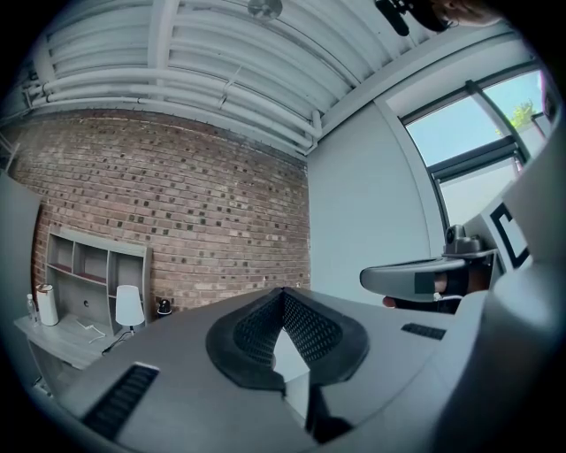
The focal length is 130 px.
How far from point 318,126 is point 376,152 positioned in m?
0.655

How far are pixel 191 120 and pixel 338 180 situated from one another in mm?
1609

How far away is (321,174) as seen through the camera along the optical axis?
1.483 metres

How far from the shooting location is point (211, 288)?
2.768ft

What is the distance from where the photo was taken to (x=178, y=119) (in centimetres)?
88.6

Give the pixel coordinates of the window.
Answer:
(482, 124)

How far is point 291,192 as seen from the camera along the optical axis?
1.432 metres

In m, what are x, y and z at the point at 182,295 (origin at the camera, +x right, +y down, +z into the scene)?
(-0.679, 0.481, 0.725)

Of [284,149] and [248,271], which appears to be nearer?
[248,271]

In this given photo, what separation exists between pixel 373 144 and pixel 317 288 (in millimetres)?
1532

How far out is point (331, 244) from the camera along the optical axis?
4.095 ft

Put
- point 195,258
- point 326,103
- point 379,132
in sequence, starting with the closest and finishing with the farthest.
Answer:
point 195,258
point 379,132
point 326,103

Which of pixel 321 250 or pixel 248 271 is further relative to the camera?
pixel 321 250

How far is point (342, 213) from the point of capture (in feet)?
3.959

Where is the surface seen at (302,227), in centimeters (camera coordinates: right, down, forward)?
(20.8, 2.5, 140.9)

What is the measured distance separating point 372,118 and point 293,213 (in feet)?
4.467

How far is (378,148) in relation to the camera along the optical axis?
977 millimetres

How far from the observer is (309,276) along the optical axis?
133.8 cm
